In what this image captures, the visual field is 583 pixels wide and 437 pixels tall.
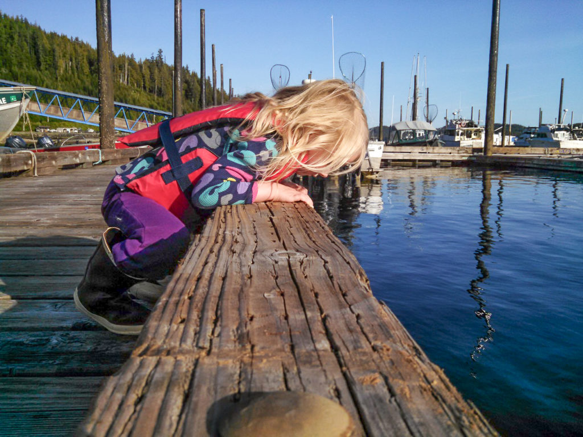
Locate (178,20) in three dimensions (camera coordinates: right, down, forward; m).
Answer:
(-3.89, -6.83, 16.67)

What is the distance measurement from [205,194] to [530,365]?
2708mm

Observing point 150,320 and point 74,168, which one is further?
point 74,168

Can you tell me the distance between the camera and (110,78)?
1203 centimetres

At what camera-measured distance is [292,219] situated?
200 centimetres

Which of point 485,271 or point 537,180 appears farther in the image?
point 537,180

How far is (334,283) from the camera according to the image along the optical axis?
1.20 meters

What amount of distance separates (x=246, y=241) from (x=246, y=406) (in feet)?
3.21

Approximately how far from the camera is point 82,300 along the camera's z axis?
6.47 feet

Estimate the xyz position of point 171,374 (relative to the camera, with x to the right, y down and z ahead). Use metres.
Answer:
(-0.19, 0.24, 0.76)

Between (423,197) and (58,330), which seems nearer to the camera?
(58,330)

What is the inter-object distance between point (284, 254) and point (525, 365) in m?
2.71

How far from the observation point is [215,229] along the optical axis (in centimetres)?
177

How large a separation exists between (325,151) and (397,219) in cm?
749

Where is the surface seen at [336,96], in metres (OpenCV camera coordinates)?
(0.20, -0.54, 2.16)

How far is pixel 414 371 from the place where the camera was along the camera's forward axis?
2.57ft

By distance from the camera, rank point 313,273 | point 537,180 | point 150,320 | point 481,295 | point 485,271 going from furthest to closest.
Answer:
point 537,180, point 485,271, point 481,295, point 313,273, point 150,320

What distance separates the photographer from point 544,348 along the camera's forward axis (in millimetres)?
3631

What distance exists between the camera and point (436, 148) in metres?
28.5

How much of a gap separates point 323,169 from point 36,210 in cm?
368

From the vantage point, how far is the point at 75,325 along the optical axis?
200cm

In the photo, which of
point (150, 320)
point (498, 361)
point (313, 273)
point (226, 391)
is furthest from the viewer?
point (498, 361)

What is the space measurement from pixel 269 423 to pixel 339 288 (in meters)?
0.56
